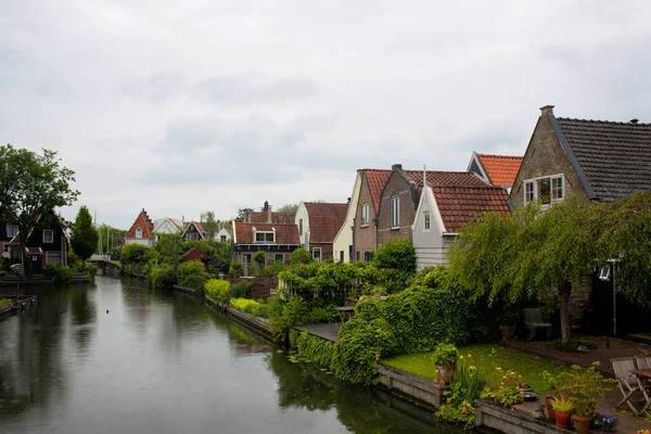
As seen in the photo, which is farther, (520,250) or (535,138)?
(535,138)

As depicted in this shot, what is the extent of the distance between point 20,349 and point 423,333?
16000mm

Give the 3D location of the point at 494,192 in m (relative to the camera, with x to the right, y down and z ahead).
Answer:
(7.11, -1.03, 23.88)

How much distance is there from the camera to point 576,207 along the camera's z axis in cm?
1471

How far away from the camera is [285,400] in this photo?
49.9 feet

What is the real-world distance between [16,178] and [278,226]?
1030 inches

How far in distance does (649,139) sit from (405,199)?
10.4m

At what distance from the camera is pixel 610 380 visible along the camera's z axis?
1242 centimetres

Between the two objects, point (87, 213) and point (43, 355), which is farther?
point (87, 213)

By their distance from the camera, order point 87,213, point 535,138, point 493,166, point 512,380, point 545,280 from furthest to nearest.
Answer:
point 87,213 > point 493,166 > point 535,138 > point 545,280 > point 512,380

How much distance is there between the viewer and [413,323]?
17.0 meters

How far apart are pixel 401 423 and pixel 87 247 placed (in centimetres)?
7050

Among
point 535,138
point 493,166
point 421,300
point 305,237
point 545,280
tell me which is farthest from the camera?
point 305,237

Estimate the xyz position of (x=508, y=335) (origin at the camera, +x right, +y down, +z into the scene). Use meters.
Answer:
(5.72, 3.72, 17.72)

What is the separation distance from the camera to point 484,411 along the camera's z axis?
11641 millimetres

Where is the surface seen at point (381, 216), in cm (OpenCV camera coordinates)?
(299, -3, 3027)

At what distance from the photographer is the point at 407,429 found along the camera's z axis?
12.5m

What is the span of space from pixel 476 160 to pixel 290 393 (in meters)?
18.5

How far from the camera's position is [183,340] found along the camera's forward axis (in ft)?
83.4

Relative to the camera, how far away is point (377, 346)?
1625 cm

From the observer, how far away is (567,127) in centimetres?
2030

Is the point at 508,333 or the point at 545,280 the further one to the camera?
the point at 508,333

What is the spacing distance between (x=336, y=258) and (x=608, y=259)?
26.9 meters
